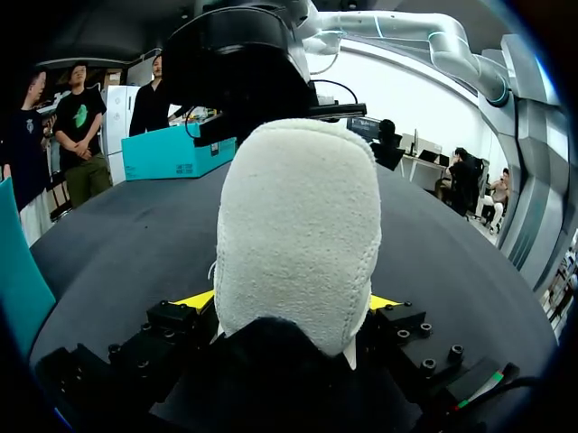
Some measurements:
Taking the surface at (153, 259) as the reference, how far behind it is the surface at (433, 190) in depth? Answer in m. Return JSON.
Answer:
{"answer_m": 2.693}
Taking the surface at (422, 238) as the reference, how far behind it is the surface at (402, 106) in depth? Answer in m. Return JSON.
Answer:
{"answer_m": 2.226}
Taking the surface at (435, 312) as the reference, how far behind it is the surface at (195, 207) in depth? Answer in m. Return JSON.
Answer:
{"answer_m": 0.163}
